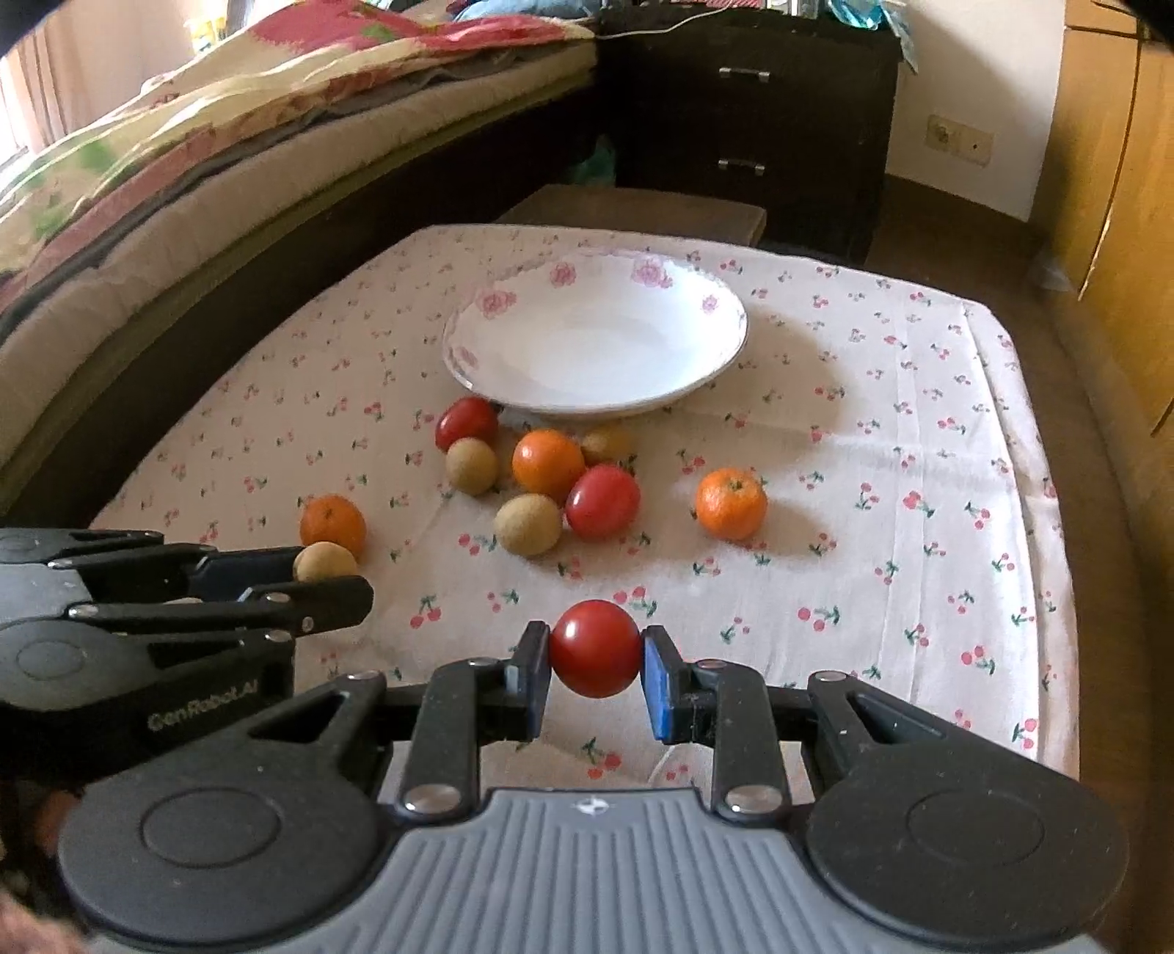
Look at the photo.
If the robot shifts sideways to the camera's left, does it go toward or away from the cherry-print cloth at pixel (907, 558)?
Away from
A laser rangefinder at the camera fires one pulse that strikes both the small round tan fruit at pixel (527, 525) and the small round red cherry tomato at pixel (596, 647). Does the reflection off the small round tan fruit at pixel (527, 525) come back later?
Yes
